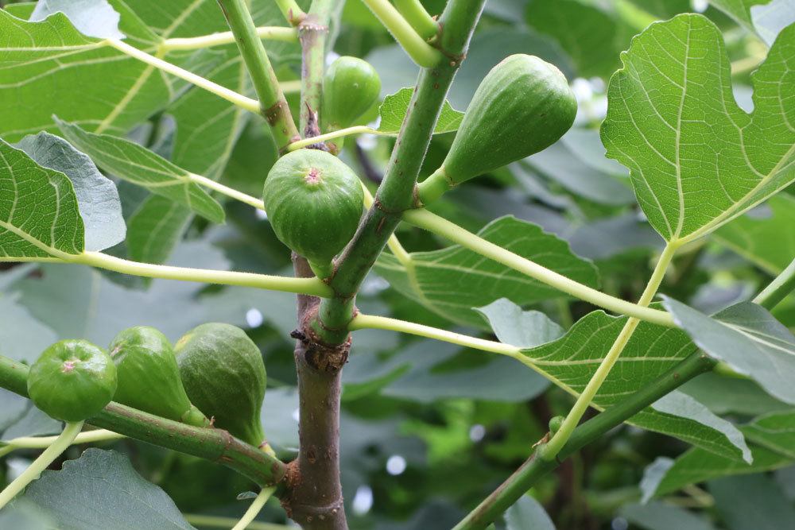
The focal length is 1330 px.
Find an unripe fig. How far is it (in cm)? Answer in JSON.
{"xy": [506, 121], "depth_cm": 40.6}
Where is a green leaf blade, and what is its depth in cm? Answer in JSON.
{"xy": [633, 377], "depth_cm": 46.3}
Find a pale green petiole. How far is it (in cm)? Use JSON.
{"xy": [608, 359], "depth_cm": 44.9}
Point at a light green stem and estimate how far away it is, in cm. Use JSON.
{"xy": [532, 268], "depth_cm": 41.0}
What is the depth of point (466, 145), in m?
0.409
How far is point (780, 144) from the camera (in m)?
0.418
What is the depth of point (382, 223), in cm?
41.2
